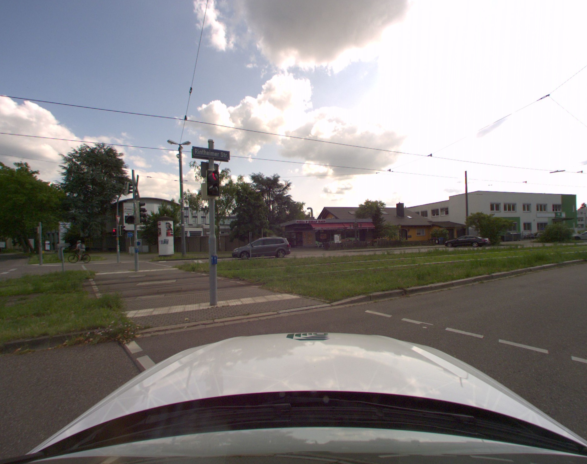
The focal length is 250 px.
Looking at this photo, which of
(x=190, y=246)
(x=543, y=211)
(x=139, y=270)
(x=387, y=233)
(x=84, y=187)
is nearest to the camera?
(x=139, y=270)

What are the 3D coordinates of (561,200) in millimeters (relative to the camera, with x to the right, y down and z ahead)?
(56907, -6656, 51671)

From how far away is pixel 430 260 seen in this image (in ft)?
45.8

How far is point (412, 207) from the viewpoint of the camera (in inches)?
2448

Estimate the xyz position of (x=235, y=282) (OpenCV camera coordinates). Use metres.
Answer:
(-2.02, 1.73, 8.97)

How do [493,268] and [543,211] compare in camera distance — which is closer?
[493,268]

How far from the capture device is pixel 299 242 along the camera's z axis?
39.5 meters

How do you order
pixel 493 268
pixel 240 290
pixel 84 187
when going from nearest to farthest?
pixel 240 290, pixel 493 268, pixel 84 187

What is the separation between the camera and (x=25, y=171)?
35789mm

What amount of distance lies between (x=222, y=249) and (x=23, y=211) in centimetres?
2809

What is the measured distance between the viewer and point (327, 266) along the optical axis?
1271 centimetres

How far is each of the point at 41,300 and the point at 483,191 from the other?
5749 cm

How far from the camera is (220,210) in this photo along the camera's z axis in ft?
106

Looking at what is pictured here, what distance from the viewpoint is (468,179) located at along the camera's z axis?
3792cm

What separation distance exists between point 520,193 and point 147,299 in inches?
2543

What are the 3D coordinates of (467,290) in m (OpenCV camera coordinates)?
(4.50, 1.49, 6.36)

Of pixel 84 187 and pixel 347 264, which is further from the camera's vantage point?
pixel 84 187

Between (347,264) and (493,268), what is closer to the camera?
(493,268)

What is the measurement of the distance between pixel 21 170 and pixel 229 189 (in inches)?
1096

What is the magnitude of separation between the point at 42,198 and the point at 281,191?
4321 cm

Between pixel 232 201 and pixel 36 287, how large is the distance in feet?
86.4

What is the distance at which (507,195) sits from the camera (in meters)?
47.3

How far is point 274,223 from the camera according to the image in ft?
202
